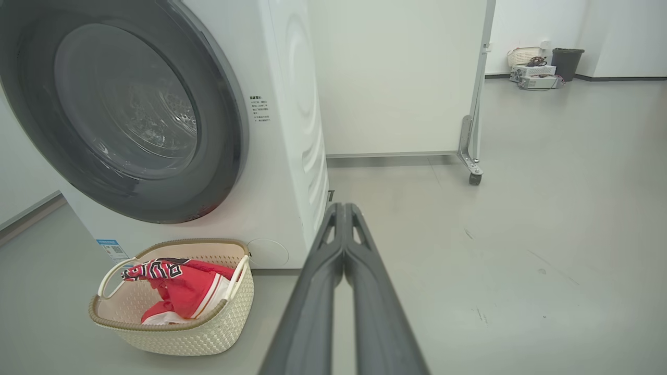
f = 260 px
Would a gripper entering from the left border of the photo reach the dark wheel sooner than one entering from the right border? No.
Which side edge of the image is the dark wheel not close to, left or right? Left.
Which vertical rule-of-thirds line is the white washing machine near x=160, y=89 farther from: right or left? Right.
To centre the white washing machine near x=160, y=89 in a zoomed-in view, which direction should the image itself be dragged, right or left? Right.
